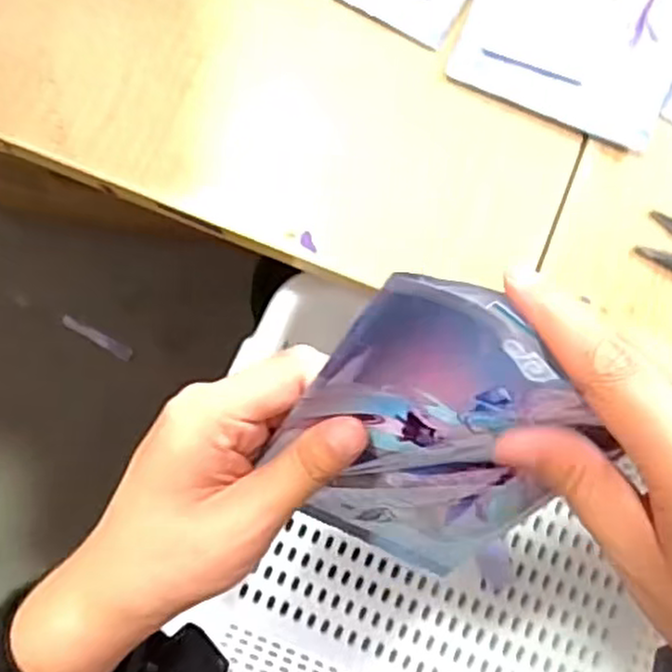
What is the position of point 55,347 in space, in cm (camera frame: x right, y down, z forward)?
(-44.2, 2.0, 120.0)

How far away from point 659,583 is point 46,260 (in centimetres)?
112.4

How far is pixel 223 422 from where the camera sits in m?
0.283

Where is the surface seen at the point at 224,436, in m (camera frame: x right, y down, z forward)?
(-0.042, 0.039, 0.283)

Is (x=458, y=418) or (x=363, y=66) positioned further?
(x=363, y=66)

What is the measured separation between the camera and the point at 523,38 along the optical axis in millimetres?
419

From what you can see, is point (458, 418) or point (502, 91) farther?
point (502, 91)

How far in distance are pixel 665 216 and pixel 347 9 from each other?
0.217 metres

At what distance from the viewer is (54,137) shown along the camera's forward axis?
0.418 meters

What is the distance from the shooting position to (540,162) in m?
0.412

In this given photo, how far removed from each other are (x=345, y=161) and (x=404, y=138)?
0.036 m

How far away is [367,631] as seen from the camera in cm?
50.4

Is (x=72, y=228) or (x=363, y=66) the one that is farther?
(x=72, y=228)

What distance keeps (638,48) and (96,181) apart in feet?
1.035

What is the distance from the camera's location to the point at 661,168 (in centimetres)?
40.8

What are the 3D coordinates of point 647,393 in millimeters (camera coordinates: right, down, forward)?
(94, 17, 215)

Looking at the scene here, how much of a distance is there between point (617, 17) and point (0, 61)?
0.349 metres

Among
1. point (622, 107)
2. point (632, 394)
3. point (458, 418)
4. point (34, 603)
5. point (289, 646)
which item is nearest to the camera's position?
point (632, 394)

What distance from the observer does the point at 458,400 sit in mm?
262

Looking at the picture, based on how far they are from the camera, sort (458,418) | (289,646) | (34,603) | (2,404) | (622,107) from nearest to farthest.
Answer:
(458,418)
(34,603)
(622,107)
(289,646)
(2,404)

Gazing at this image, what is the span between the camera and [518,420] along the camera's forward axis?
0.828ft

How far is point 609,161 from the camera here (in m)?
0.411

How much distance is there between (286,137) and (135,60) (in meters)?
0.094
